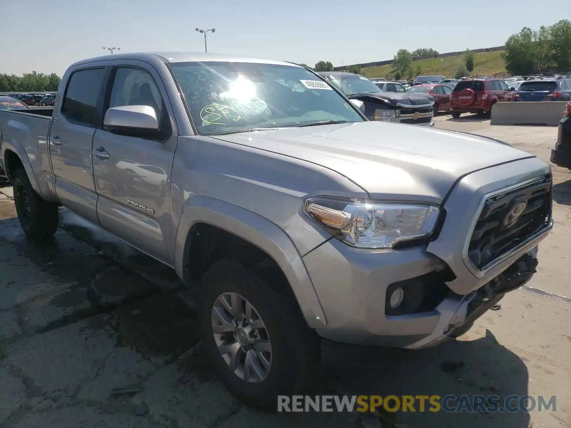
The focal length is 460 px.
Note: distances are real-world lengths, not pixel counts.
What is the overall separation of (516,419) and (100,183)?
316 cm

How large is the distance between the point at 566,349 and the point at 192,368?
244cm

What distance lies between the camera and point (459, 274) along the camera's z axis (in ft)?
6.49

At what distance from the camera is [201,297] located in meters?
2.65

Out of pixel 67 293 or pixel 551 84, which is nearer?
pixel 67 293

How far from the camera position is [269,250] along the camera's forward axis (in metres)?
2.12

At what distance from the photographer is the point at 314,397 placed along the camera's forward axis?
8.50ft

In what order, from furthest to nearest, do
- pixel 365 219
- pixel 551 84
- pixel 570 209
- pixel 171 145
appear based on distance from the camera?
pixel 551 84 > pixel 570 209 > pixel 171 145 > pixel 365 219

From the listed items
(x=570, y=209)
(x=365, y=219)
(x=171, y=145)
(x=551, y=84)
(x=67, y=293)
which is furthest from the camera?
(x=551, y=84)

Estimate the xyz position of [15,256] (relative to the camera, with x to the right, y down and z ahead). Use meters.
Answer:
(-2.82, 0.45, 4.79)

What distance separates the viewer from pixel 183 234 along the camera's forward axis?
2.68 m

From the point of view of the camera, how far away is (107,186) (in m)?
3.44

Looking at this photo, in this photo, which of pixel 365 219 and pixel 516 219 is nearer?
pixel 365 219

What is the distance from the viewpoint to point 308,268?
1988mm

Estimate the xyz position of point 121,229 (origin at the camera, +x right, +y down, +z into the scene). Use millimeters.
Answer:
(-1227, 116, 3432)

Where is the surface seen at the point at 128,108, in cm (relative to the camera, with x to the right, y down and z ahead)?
(-95, -64, 278)

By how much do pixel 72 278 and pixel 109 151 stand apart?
1.54 m

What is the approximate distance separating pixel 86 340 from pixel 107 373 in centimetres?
49

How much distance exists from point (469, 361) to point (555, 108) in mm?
16162

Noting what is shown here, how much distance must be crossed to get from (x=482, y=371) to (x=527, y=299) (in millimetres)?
1177

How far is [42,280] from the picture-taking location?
420 centimetres

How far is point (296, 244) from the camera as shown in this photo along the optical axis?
203 cm
